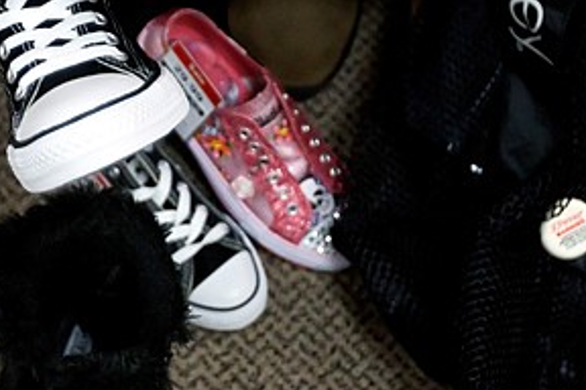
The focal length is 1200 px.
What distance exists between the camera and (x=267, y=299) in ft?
3.48

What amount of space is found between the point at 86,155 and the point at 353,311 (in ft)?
1.21

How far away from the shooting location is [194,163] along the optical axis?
1102 mm

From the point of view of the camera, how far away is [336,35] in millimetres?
1103

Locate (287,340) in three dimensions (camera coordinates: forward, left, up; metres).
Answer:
(1.06, 0.01, -0.13)

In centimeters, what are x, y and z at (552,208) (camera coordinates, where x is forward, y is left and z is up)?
(96, -20, -1)

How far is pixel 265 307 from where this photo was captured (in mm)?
1059

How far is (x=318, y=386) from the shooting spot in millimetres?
1049

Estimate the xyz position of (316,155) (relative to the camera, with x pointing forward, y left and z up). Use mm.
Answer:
(1058, -20, 35)

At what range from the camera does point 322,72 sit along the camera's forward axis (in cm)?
110

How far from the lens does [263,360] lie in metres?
1.05

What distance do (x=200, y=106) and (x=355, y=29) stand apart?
19 centimetres

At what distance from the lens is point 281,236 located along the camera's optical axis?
1048 millimetres

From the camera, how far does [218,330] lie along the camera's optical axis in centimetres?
105

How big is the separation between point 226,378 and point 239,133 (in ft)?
0.70
